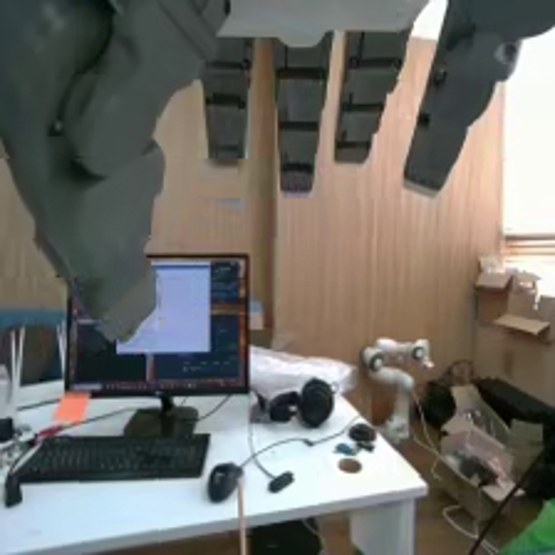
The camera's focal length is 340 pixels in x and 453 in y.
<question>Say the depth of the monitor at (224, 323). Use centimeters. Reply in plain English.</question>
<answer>Relative to the camera, the monitor at (224, 323) sits at a depth of 103 cm.</answer>
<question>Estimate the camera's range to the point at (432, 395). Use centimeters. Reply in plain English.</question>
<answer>The camera sees the point at (432, 395) at a depth of 291 cm.</answer>
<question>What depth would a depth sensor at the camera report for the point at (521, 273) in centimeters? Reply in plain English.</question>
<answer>Relative to the camera, the point at (521, 273) sits at a depth of 277 cm.</answer>
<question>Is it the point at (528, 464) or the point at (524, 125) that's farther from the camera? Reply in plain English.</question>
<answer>Depth comparison of the point at (528, 464) and the point at (524, 125): the farther is the point at (524, 125).</answer>
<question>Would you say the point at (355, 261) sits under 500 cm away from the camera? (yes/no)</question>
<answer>yes</answer>
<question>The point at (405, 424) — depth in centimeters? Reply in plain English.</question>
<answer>From where the picture was taken, the point at (405, 424) is about 260 cm away.</answer>
